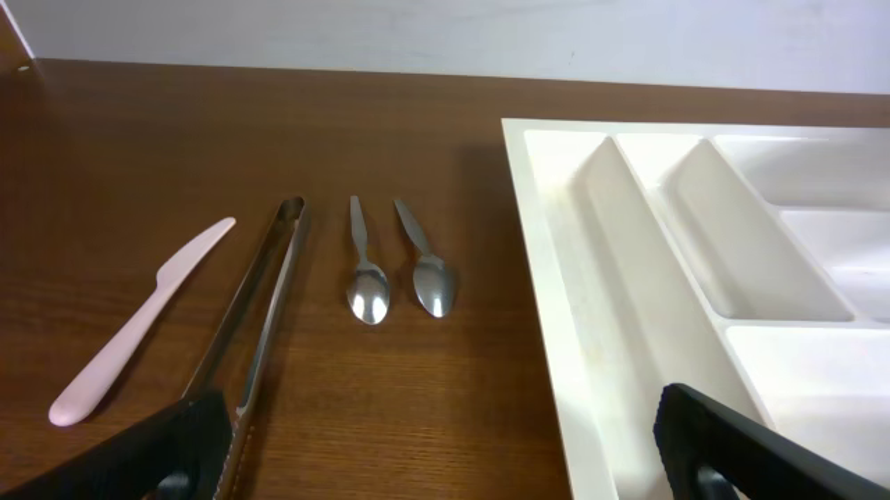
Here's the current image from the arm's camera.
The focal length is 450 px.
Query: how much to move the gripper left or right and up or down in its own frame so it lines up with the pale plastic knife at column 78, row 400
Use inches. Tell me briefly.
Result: Go 7.7 in left and 4.1 in down.
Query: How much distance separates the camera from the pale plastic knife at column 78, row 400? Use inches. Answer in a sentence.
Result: The z-distance from the camera to the pale plastic knife is 9.3 in.
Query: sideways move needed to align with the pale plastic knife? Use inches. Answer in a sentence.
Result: The left-right offset of the pale plastic knife with respect to the end effector is 7.7 in left.
